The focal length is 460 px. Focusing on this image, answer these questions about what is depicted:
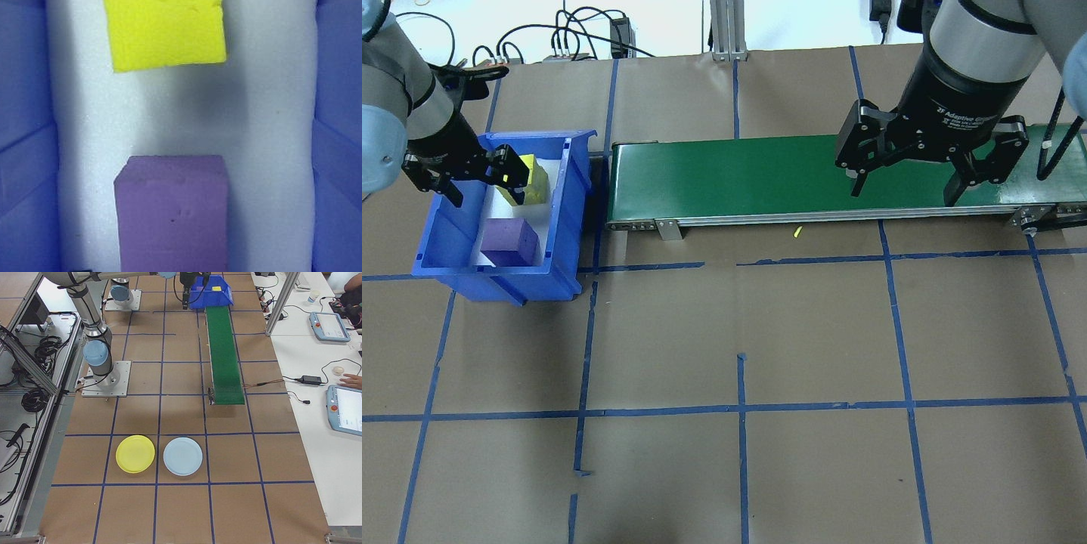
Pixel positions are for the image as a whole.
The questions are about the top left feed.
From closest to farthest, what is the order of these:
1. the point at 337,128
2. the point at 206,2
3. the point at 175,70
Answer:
the point at 206,2 < the point at 337,128 < the point at 175,70

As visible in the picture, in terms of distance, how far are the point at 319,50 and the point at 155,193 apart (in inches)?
5.16

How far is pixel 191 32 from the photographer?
8.80 inches

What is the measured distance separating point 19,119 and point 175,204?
9.2 cm

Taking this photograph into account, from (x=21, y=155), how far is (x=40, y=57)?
0.209 feet

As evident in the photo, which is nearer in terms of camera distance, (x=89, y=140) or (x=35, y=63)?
(x=35, y=63)

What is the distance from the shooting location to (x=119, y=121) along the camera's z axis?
0.290 meters

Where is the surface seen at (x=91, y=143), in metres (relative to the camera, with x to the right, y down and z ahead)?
(-0.057, 0.005, 0.293)

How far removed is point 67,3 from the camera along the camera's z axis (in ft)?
0.907

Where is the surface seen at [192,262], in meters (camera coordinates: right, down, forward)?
(0.006, 0.067, 0.246)

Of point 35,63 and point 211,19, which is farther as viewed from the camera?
point 35,63

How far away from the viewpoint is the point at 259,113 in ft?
0.939

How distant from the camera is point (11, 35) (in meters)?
0.231

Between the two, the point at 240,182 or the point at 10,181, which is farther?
the point at 240,182

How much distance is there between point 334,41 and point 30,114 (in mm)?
171

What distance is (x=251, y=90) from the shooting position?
284mm

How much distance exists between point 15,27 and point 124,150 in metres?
0.100

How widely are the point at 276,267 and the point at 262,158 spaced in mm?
76

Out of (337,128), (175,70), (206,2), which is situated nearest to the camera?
(206,2)

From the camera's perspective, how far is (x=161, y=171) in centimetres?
25.3

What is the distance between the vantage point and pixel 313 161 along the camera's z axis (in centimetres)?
28.7

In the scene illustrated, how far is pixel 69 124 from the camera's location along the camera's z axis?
0.291 metres

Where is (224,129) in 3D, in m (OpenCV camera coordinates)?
(0.028, -0.004, 0.289)
